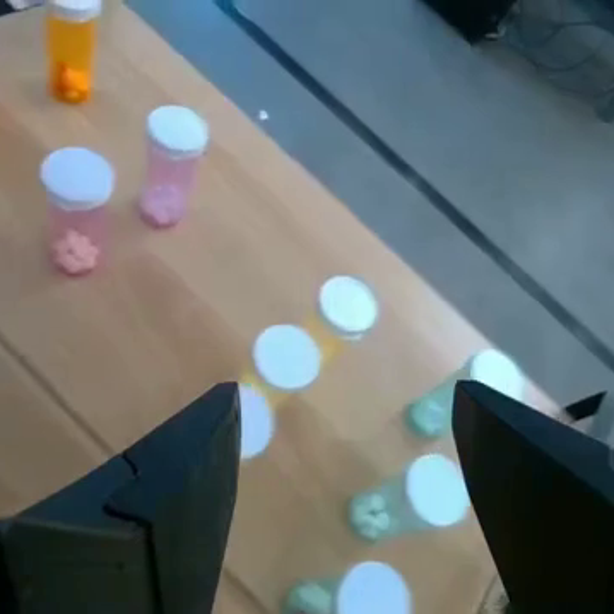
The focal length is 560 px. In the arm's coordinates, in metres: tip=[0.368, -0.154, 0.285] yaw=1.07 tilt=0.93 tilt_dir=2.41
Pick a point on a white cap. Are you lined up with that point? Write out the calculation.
White cap: pixel (77, 171)
Where the gripper would land, going straight down: (221, 526)
Error right in the image ≈ -0.079 m
Error up in the image ≈ 0.117 m
Image right, in the arm's axes = (cos(yaw), sin(yaw)) = (cos(1.07), sin(1.07)) = (0.480, 0.877)
Image up, in the arm's axes = (-sin(yaw), cos(yaw)) = (-0.877, 0.480)
Move = error right × image right + error up × image up = -0.079 × (0.480, 0.877) + 0.117 × (-0.877, 0.480) = (-0.141, -0.013) m
New position = tip + move = (0.368, -0.154) + (-0.141, -0.013) = (0.227, -0.167) m
Length of the move = √((-0.141)² + (-0.013)²) = 0.142 m
Lined up (within 0.02 m)? 0.142 ≥ 0.02, so no
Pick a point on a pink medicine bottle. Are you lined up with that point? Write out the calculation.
Pink medicine bottle: pixel (177, 125)
Where the gripper would land, going straight down: (221, 526)
Error right in the image ≈ -0.045 m
Error up in the image ≈ 0.155 m
Image right, in the arm's axes = (cos(yaw), sin(yaw)) = (cos(1.07), sin(1.07)) = (0.480, 0.877)
Image up, in the arm's axes = (-sin(yaw), cos(yaw)) = (-0.877, 0.480)
Move = error right × image right + error up × image up = -0.045 × (0.480, 0.877) + 0.155 × (-0.877, 0.480) = (-0.158, 0.035) m
New position = tip + move = (0.368, -0.154) + (-0.158, 0.035) = (0.210, -0.119) m
Length of the move = √((-0.158)² + 0.035²) = 0.162 m
Lined up (within 0.02 m)? 0.162 ≥ 0.02, so no
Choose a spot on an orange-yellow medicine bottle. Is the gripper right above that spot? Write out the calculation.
Orange-yellow medicine bottle: pixel (74, 94)
Where the gripper would land, going straight down: (221, 526)
Error right in the image ≈ -0.103 m
Error up in the image ≈ 0.216 m
Image right, in the arm's axes = (cos(yaw), sin(yaw)) = (cos(1.07), sin(1.07)) = (0.480, 0.877)
Image up, in the arm's axes = (-sin(yaw), cos(yaw)) = (-0.877, 0.480)
Move = error right × image right + error up × image up = -0.103 × (0.480, 0.877) + 0.216 × (-0.877, 0.480) = (-0.239, 0.013) m
New position = tip + move = (0.368, -0.154) + (-0.239, 0.013) = (0.129, -0.141) m
Length of the move = √((-0.239)² + 0.013²) = 0.239 m
Lined up (within 0.02 m)? 0.239 ≥ 0.02, so no
